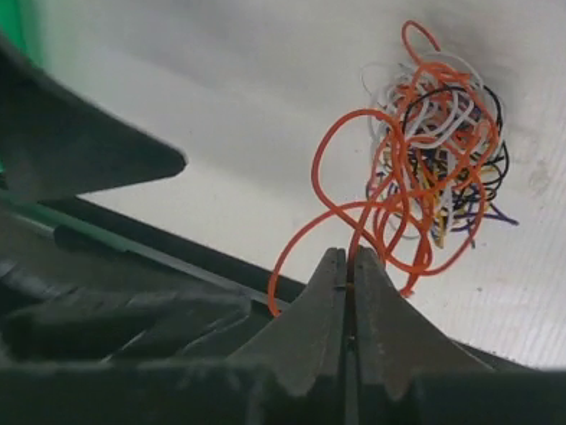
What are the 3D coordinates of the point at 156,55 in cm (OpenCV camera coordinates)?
(-7.4, -9.3, 34.1)

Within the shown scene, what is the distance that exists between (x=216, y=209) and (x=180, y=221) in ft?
0.11

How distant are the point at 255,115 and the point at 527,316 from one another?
19.0 centimetres

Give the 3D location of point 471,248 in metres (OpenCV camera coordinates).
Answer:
(0.102, 0.020, 0.295)

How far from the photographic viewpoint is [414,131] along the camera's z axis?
0.25 meters

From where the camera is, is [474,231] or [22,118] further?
[474,231]

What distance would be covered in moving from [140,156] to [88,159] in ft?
0.07

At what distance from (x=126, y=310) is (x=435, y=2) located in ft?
0.61

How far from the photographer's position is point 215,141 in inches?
13.70

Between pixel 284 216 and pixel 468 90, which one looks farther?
pixel 284 216

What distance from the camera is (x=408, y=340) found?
0.273 feet

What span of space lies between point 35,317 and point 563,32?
22.9 centimetres

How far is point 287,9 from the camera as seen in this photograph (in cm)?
28.7

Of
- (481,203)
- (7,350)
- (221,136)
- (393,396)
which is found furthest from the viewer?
(221,136)

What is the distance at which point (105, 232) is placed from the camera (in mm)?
441

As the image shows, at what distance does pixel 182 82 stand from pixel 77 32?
80 millimetres

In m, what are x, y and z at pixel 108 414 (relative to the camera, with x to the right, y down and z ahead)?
(-0.010, 0.011, 0.034)

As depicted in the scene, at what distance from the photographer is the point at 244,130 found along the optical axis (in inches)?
13.14

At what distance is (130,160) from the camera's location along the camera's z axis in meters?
0.28

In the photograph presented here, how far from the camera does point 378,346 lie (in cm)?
8.2

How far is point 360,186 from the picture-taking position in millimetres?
312

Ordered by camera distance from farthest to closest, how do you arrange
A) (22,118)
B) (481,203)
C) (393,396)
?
(481,203) > (22,118) > (393,396)

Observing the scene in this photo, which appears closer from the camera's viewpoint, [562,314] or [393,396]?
[393,396]
